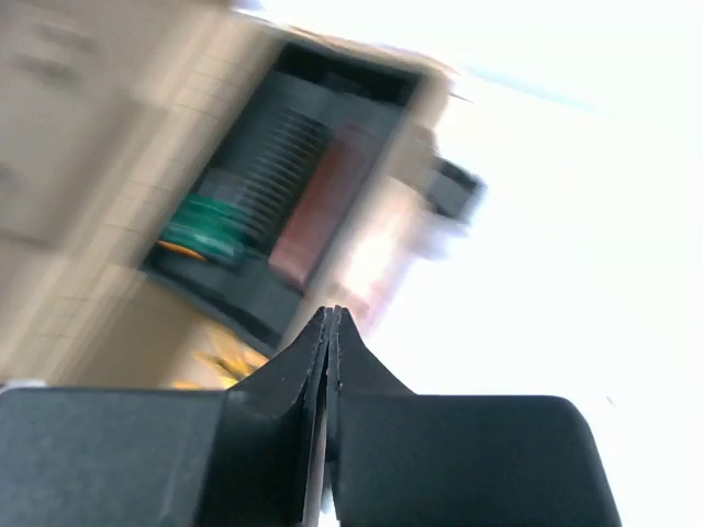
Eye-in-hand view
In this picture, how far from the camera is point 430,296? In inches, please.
The camera is 19.1 in from point 430,296.

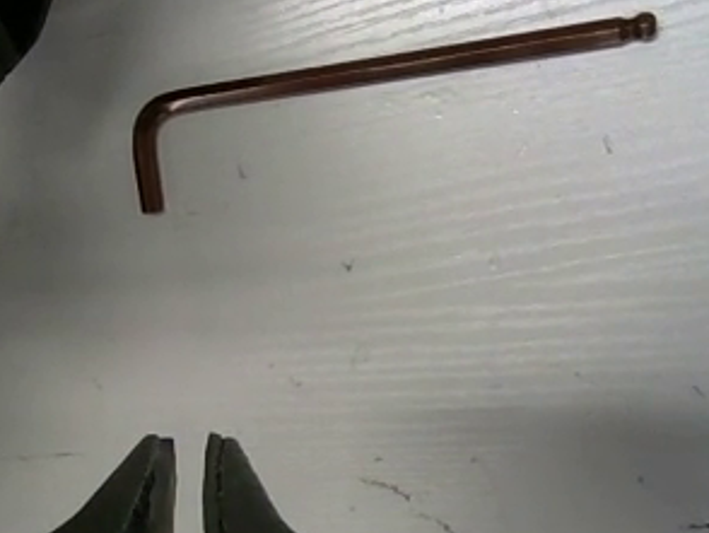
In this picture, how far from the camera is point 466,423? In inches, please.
The camera is 10.6 in from point 466,423.

